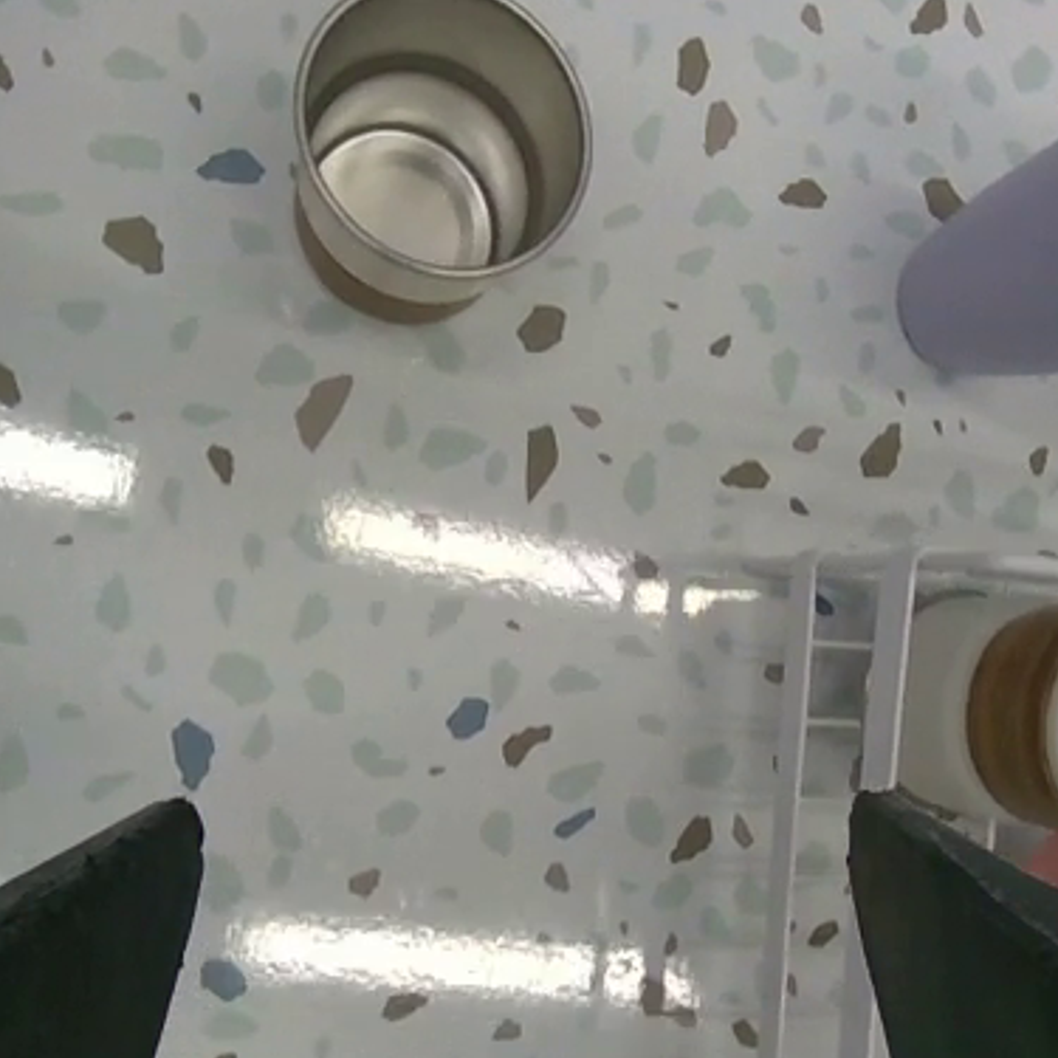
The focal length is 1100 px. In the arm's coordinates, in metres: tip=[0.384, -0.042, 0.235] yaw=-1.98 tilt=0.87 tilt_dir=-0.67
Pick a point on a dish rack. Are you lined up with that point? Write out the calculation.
Dish rack: pixel (847, 607)
Going straight down, the gripper lands at: (352, 697)
Error right in the picture ≈ 0.185 m
Error up in the picture ≈ 0.031 m
Picture right, in the arm's axes = (cos(yaw), sin(yaw)) = (cos(-1.98), sin(-1.98)) = (-0.398, -0.917)
Picture up, in the arm's axes = (-sin(yaw), cos(yaw)) = (0.917, -0.398)
Move = error right × picture right + error up × picture up = 0.185 × (-0.398, -0.917) + 0.031 × (0.917, -0.398) = (-0.045, -0.182) m
Target = tip + move = (0.384, -0.042) + (-0.045, -0.182) = (0.339, -0.224) m
Distance to move = √((-0.045)² + (-0.182)²) = 0.187 m
Lined up (within 0.02 m)? 0.187 ≥ 0.02, so no
